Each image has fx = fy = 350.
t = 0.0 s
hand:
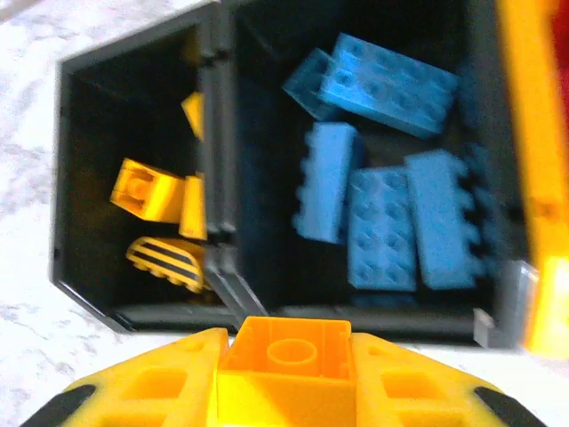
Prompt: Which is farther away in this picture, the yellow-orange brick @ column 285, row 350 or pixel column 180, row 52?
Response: pixel column 180, row 52

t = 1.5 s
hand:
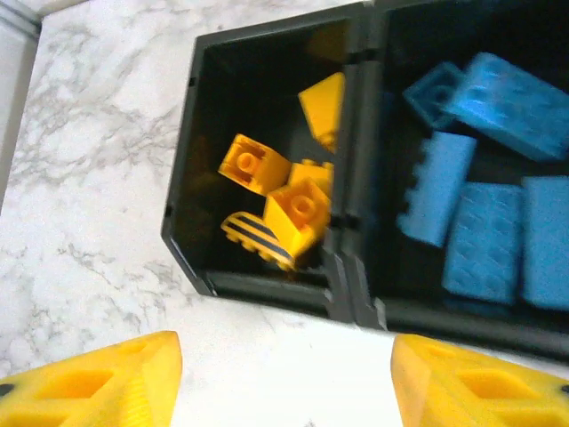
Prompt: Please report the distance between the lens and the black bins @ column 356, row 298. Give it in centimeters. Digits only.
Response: 18.8

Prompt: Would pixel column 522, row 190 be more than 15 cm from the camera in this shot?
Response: Yes.

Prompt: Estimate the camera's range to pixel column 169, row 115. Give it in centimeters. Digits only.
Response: 35.6

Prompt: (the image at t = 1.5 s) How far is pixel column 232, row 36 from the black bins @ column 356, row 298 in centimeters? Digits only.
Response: 18.2

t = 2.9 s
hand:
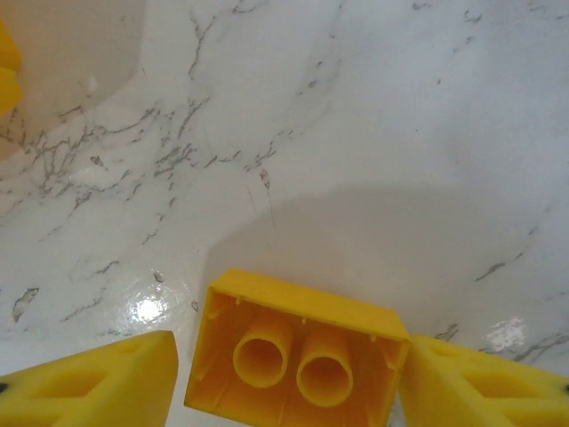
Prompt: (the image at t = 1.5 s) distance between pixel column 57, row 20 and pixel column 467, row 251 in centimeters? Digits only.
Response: 59.3

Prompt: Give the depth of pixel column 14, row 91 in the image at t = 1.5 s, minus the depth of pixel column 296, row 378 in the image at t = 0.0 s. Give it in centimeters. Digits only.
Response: 47.8

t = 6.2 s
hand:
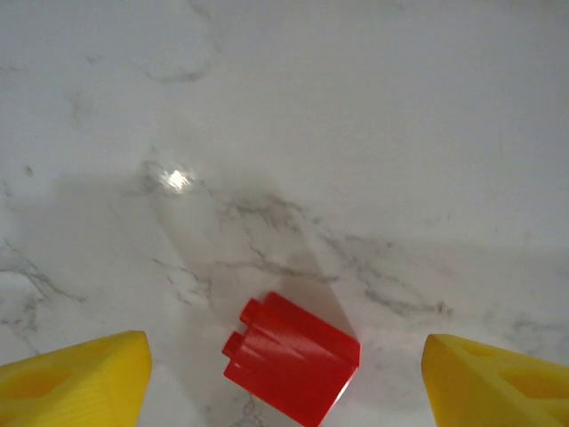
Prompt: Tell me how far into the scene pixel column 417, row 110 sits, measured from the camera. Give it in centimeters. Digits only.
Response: 11.1

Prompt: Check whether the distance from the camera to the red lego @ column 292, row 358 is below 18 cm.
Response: Yes.

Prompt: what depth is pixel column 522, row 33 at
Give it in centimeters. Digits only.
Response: 10.1

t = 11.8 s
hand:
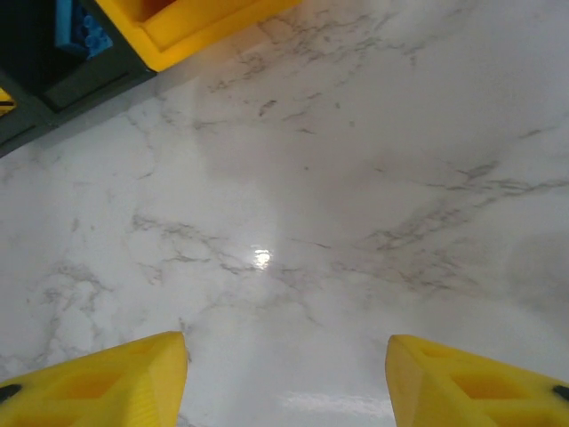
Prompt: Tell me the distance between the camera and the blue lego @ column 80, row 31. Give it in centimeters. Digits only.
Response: 27.9

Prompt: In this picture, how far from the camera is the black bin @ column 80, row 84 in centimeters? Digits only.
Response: 25.8

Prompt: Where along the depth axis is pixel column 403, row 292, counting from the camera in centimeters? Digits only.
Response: 18.7

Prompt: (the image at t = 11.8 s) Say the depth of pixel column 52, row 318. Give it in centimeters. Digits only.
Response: 34.5

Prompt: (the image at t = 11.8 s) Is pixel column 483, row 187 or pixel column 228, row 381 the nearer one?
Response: pixel column 483, row 187

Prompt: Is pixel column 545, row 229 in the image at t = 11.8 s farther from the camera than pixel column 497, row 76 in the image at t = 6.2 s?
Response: Yes.

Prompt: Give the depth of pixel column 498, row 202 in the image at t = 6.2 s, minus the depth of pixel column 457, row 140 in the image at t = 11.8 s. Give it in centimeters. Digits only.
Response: -6.5

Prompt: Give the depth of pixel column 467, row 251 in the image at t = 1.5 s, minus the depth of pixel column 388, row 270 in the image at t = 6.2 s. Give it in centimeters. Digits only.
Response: 7.5

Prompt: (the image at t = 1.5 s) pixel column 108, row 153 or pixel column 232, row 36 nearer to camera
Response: pixel column 232, row 36

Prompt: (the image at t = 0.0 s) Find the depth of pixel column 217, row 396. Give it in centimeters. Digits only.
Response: 6.3

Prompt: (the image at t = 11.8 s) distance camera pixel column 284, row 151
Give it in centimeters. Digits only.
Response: 22.1

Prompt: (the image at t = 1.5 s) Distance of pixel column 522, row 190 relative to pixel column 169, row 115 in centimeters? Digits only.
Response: 31.1

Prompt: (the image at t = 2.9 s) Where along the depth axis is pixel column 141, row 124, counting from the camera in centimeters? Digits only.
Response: 10.6

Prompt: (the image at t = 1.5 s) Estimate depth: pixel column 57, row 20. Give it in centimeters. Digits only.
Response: 48.9

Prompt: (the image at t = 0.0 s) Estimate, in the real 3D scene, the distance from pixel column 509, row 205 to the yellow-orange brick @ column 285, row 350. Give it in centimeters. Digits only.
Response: 9.1

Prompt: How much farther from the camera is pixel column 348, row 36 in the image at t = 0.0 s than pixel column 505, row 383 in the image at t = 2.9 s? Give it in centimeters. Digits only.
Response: 10.8

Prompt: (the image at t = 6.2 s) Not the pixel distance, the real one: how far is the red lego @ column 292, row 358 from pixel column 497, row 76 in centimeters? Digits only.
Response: 10.9

